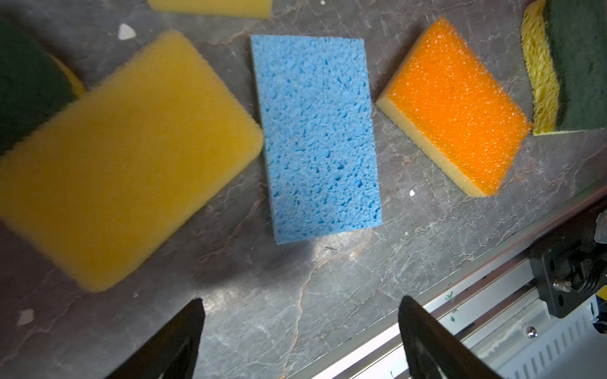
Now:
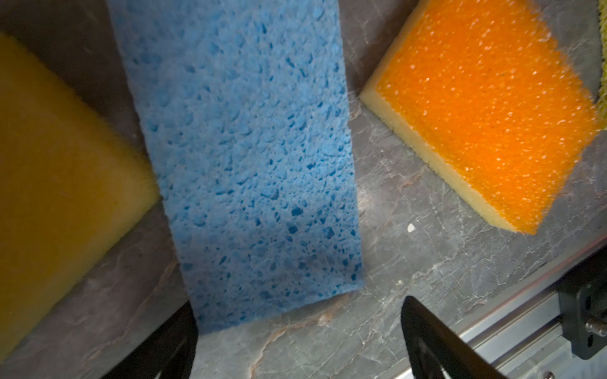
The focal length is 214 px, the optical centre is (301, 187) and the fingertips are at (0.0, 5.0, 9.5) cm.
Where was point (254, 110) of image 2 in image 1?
[319, 104]
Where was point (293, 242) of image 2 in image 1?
[337, 186]
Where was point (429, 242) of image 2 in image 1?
[426, 205]
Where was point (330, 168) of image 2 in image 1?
[360, 142]
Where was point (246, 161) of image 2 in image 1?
[313, 132]
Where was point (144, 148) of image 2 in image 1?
[260, 120]
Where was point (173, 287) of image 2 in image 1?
[257, 217]
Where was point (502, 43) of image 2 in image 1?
[458, 73]
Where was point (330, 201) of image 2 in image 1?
[360, 162]
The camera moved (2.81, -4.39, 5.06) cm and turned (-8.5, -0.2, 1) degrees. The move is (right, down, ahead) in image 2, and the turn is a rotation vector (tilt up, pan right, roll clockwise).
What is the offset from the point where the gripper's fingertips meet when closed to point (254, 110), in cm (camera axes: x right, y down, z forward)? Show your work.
Match in image 1: (319, 104)
Lens distortion: small
Without the rotation = (319, 104) rotated by (8.5, 0.2, -1) degrees = (319, 65)
Disparity in x = 319 - 254 = 65 px
Pixels from centre = 319 - 301 = 18 px
Depth = (focal length * move right - pixels from centre * move ahead) / disparity = (214 * 2.81 - 18 * 5.06) / 65 = (601.34 - 91.08) / 65 = 510.26 / 65 = 7.9 cm
Right of the camera = (x - centre x) * depth / focal length = (254 - 301) * 7.9 / 214 = -1.7 cm
Down from the camera = (y - centre y) * depth / focal length = (110 - 187) * 7.9 / 214 = -2.8 cm
From the fingertips = (right, down, depth) - fingertips = (-1.7, -2.8, 7.9) - (0.0, 5.0, 9.5) = (-1.7, -7.8, -1.6) cm
Between the fingers? no
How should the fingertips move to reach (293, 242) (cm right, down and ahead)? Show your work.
Match in image 1: (337, 186)
Lens distortion: small
Without the rotation = (337, 186) rotated by (8.5, 0.2, -1) degrees = (338, 153)
Disparity in y = 153 - 242 = -89 px
Pixels from centre = 153 - 187 = -34 px
Depth = (focal length * move down - pixels from centre * move ahead) / disparity = (214 * (-4.39) - (-34) * 5.06) / (-89) = (-939.46 - (-172.04)) / (-89) = -767.42 / (-89) = 8.6 cm
Right of the camera = (x - centre x) * depth / focal length = (293 - 301) * 8.6 / 214 = -0.3 cm
Down from the camera = (y - centre y) * depth / focal length = (242 - 187) * 8.6 / 214 = 2.2 cm
From the fingertips = (right, down, depth) - fingertips = (-0.3, 2.2, 8.6) - (0.0, 5.0, 9.5) = (-0.3, -2.8, -0.9) cm
Between the fingers? no
